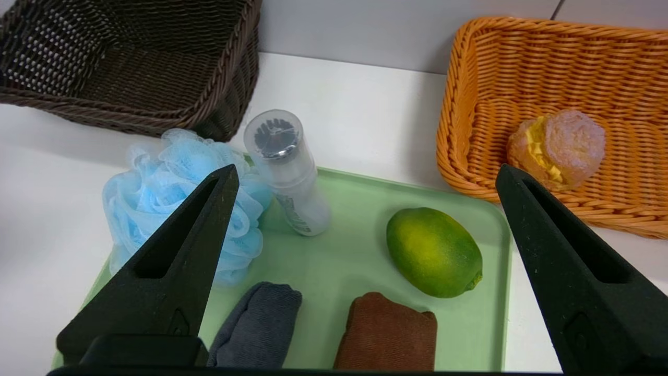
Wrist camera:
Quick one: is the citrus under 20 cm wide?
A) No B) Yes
B) Yes
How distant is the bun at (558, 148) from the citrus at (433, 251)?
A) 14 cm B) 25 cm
A) 14 cm
